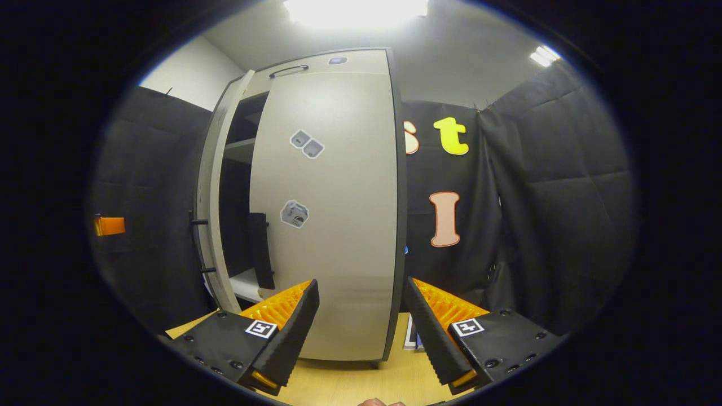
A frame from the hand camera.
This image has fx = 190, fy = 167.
Question: Pick the nearer of the spot at pixel (330, 93) and the spot at pixel (492, 297).
Answer: The spot at pixel (330, 93).

Question: How far would I have to move to get from the white shelf located at (246, 284) to the spot at pixel (243, 247) in a straight line? Write numbers in words.
Answer: Six inches.

Question: Is the spot at pixel (330, 159) nearer to the camera than the white shelf located at (246, 284), or the other way round?
Answer: The spot at pixel (330, 159).

Question: Is the spot at pixel (320, 150) at less than 5 inches from the camera?
Answer: No.

Question: Of the spot at pixel (300, 224) and the spot at pixel (243, 247), which lies nearer to the camera?
Answer: The spot at pixel (300, 224).

Question: Depth reading at the spot at pixel (375, 218)? Write numbers in words.
Answer: Eleven inches.

